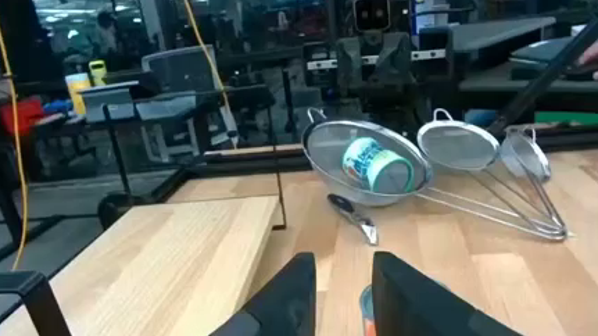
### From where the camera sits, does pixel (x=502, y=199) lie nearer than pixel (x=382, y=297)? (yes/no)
no

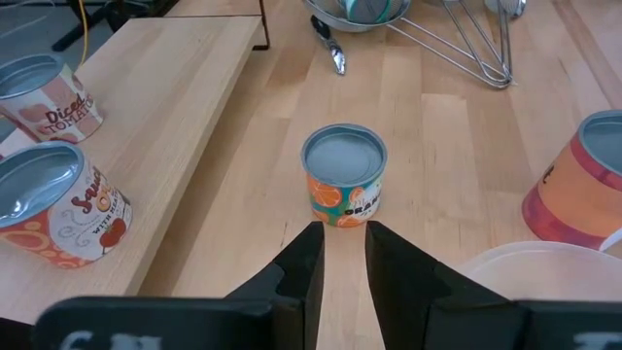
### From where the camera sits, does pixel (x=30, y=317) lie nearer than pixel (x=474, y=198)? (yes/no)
yes

